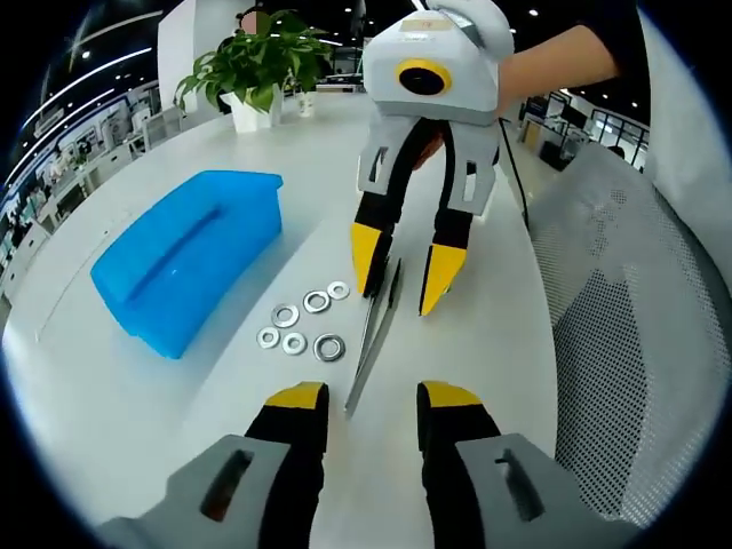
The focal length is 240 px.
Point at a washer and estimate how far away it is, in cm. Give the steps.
Position in the image: (328, 337)
Edges: (313, 348), (344, 348)
Size in pixels = 344 - 313 = 31 px
Physical size ≈ 1.9 cm
Distance = focal length * physical size / size in pixels = 240 * 1.9 / 31 = 14.7 cm
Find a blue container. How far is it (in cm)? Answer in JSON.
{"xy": [201, 216], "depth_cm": 21.4}
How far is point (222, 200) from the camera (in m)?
0.218
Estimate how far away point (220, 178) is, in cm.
19.9
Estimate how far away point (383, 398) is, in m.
0.122
